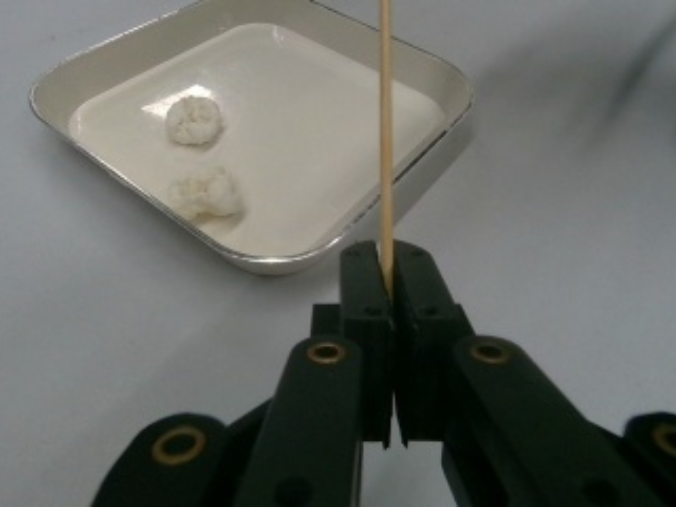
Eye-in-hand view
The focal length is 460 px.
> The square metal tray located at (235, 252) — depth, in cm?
14.4 cm.
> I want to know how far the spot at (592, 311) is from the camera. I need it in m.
Looks like 0.165 m.
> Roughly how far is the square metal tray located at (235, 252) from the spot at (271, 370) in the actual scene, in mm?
Approximately 39 mm.
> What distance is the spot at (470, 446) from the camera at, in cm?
It's 6.4 cm away.
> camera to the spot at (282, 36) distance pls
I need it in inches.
Somewhere near 10.0 in.
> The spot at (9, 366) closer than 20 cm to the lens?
Yes.
